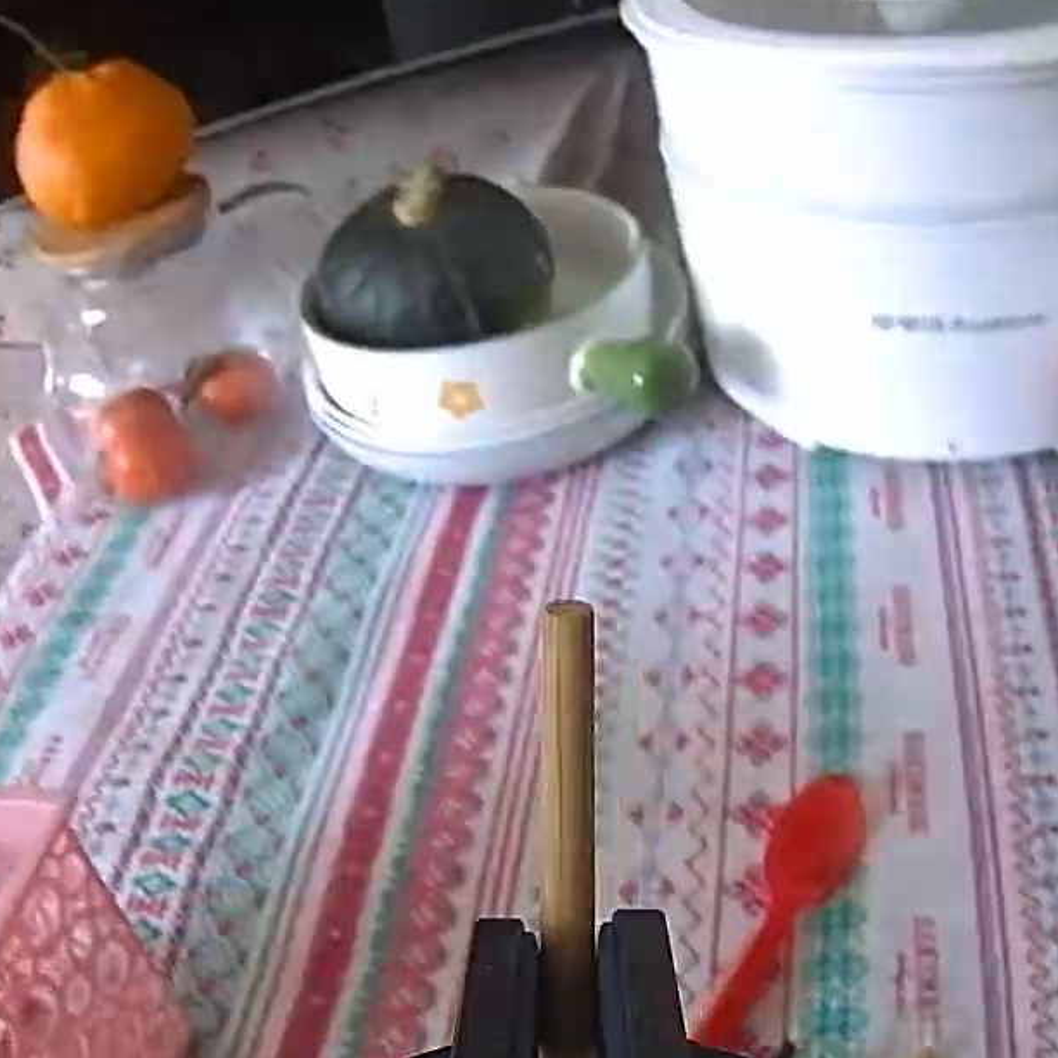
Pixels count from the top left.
In this photo, of the red spoon and the dark green squash, the more distant one is the dark green squash.
The span of the dark green squash from edge to edge is 9.8 cm.
